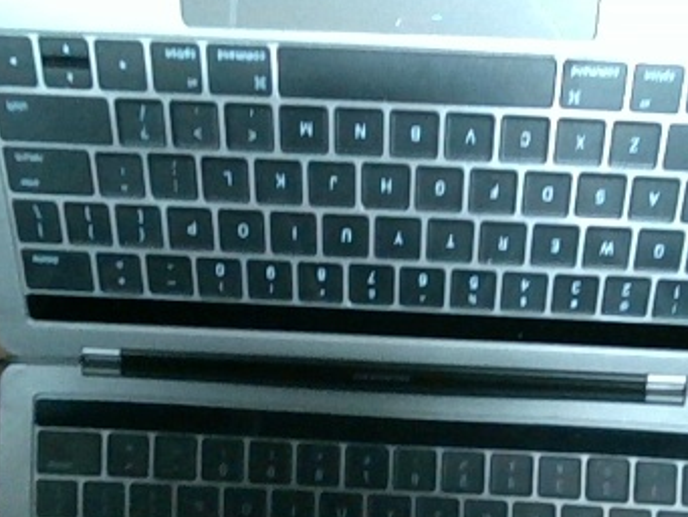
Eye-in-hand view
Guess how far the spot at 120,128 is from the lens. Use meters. Somewhere near 0.285m.
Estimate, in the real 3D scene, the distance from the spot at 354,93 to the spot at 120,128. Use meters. It's about 0.082m.
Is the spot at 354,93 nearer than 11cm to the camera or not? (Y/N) N
